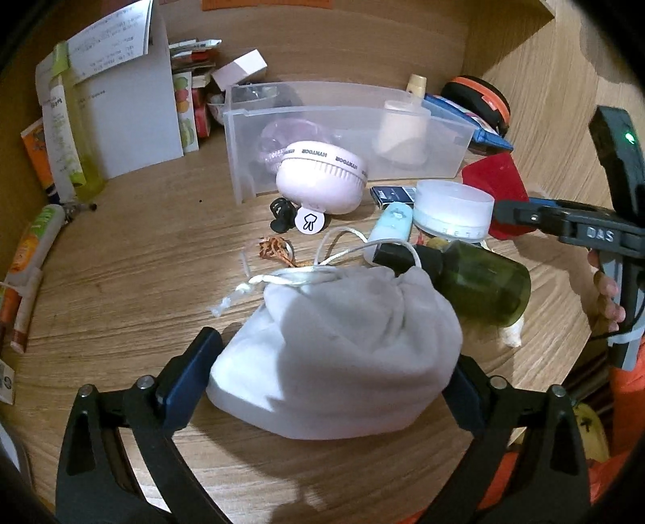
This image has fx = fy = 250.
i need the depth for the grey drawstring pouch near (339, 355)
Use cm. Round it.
It's 7 centimetres away.
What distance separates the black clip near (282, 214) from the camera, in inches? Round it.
It's 7 inches away.
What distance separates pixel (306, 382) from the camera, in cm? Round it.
Its depth is about 7 centimetres.
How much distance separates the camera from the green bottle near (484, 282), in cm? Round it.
That's 11 centimetres.
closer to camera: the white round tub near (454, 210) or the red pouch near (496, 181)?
Going with the white round tub.
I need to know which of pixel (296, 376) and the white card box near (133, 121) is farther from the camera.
The white card box near (133, 121) is further away.
